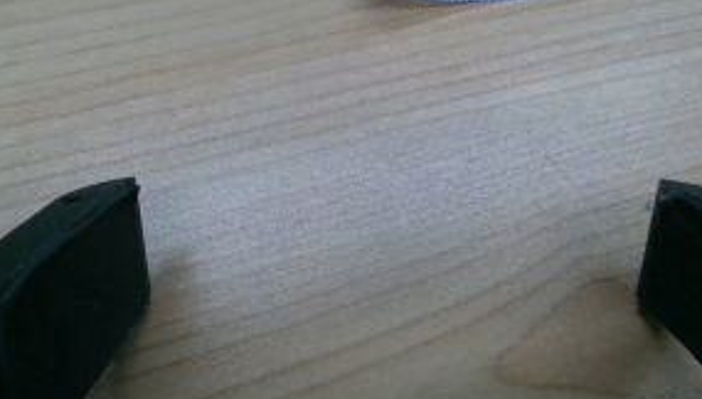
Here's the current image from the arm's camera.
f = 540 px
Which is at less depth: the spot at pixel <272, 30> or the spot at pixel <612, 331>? The spot at pixel <612, 331>
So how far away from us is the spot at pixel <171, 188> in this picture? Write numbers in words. One hundred eight millimetres
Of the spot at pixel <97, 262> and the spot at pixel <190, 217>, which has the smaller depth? The spot at pixel <97, 262>
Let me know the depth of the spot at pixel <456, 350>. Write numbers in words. Ninety-seven millimetres
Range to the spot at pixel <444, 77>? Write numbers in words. One hundred twenty millimetres
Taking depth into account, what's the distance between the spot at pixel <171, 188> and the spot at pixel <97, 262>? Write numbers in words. Thirty-seven millimetres
